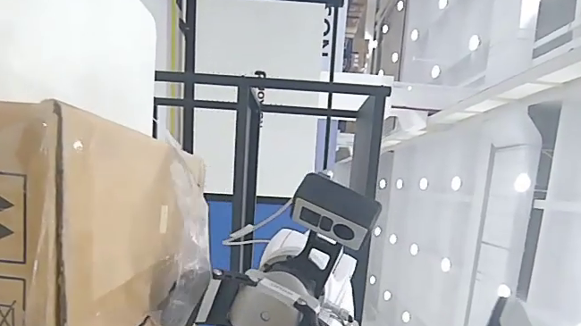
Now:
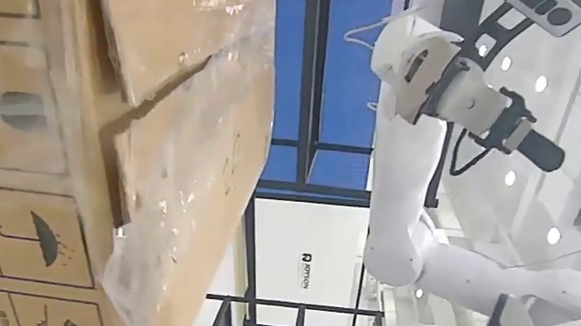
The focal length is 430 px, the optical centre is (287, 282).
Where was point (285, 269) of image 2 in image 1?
out of view
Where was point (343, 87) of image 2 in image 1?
hidden
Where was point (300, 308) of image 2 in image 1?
out of view
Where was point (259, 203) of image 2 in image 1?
out of view
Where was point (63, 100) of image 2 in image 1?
out of view
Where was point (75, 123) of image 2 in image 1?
out of view
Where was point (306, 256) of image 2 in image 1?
out of view
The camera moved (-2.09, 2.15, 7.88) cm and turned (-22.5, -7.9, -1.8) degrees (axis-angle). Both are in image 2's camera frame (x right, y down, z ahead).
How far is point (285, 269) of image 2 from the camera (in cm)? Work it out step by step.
Match in image 1: out of view, so can't triangulate
Depth: about 375.9 cm
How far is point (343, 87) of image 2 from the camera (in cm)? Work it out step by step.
Match in image 1: hidden, so can't triangulate
Depth: about 295.1 cm
